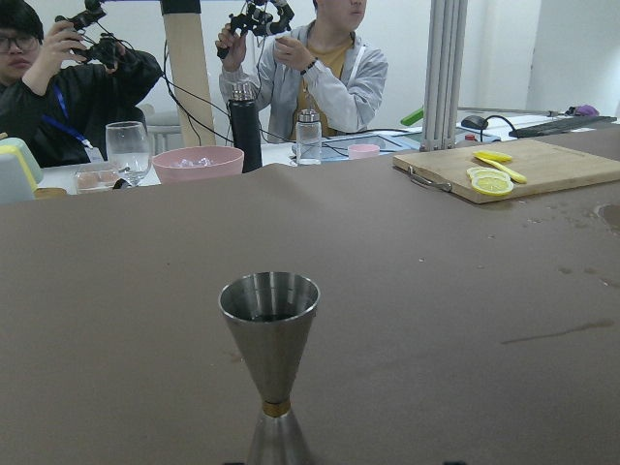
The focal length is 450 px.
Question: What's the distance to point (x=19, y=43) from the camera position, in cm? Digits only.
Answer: 123.9

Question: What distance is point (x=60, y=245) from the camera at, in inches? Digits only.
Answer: 21.8

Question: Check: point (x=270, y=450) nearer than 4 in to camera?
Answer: no

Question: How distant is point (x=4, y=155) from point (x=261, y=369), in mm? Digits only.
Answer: 763

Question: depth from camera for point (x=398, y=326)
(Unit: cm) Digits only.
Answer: 38.1

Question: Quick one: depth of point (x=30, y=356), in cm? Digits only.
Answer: 35.8

